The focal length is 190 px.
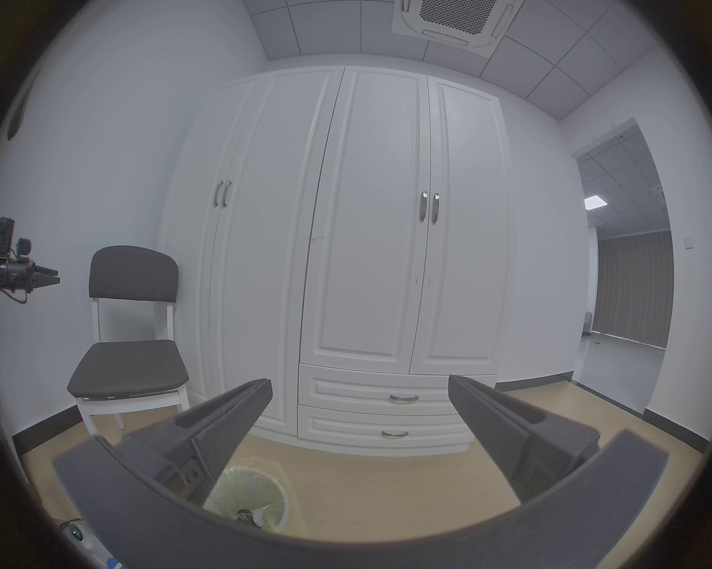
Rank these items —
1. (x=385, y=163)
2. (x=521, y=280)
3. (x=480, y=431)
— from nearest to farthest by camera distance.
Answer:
(x=480, y=431) < (x=385, y=163) < (x=521, y=280)

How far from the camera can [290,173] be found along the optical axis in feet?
2.06

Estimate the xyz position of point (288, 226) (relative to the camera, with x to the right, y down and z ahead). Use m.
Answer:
(-0.234, -0.203, 0.637)

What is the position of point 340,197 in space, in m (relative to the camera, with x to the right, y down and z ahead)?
(-0.051, -0.303, 0.631)

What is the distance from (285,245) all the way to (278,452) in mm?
860

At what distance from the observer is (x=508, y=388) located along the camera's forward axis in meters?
1.19

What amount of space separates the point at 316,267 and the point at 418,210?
40.7cm

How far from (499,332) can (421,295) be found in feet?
1.22

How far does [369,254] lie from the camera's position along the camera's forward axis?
0.64 metres

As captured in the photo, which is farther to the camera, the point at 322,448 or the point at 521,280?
the point at 521,280

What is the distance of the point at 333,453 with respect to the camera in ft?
2.21

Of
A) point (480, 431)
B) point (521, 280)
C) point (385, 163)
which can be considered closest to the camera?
point (480, 431)

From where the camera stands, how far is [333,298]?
644mm

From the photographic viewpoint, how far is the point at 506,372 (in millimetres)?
1198

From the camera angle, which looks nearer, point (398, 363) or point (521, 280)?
point (398, 363)

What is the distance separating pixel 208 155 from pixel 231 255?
0.52 m

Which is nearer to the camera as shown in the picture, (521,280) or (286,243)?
(286,243)

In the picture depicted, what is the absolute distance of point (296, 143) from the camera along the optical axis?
624mm

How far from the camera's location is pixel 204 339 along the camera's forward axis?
658 mm

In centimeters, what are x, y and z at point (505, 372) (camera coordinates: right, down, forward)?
(118.1, 69.0, 119.8)

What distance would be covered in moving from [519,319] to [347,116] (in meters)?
1.68

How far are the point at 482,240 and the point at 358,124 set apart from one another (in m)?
0.65

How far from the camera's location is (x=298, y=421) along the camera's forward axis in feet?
2.18
